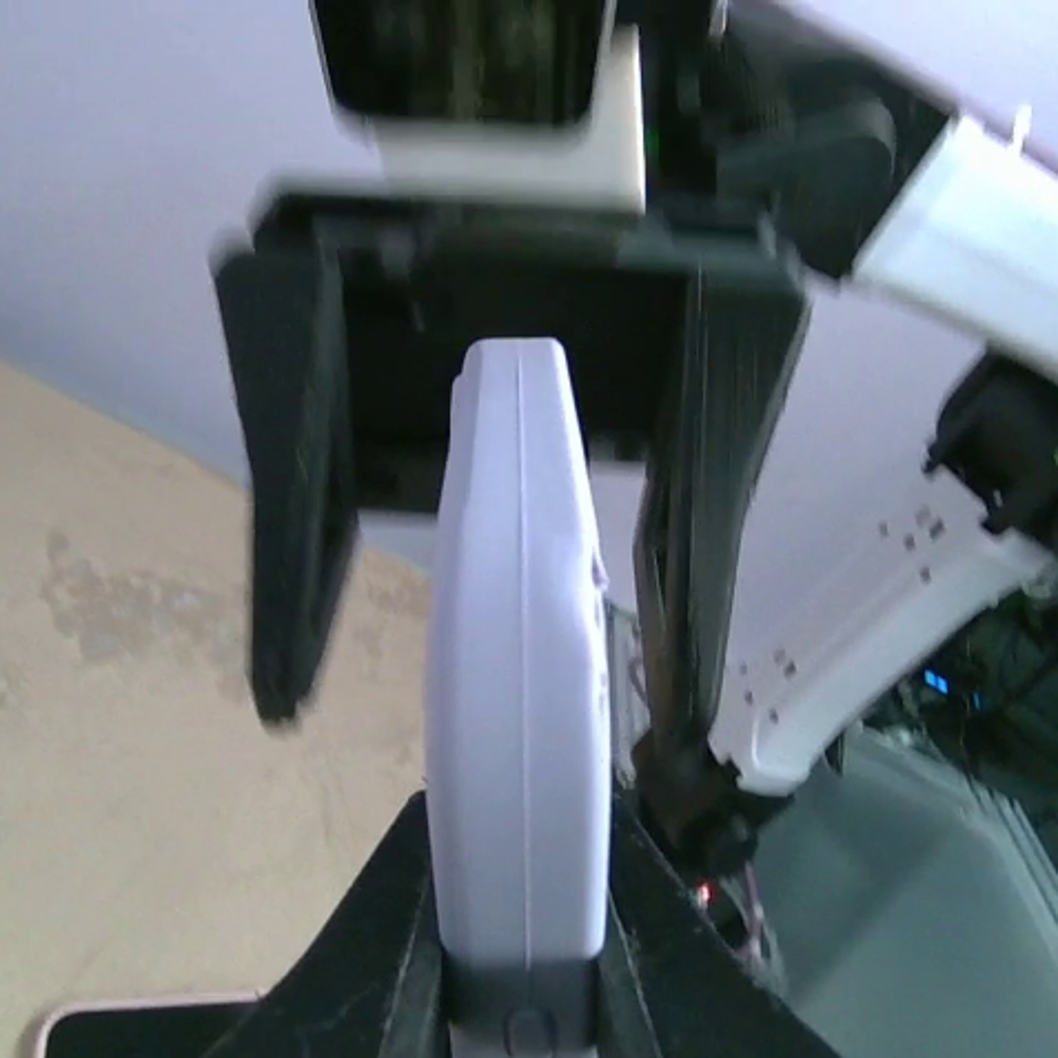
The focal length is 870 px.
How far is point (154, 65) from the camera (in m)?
0.634
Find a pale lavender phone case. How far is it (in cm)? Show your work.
Location: (513, 666)
Endpoints: (431, 656), (604, 656)
Size in pixels = 604 - 431 = 173 px
Actual size ≈ 1.1 cm
Depth = focal length · actual size / size in pixels = 870 · 1.1 / 173 = 5.5 cm
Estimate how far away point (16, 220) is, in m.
0.694
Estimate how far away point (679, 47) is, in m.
0.214
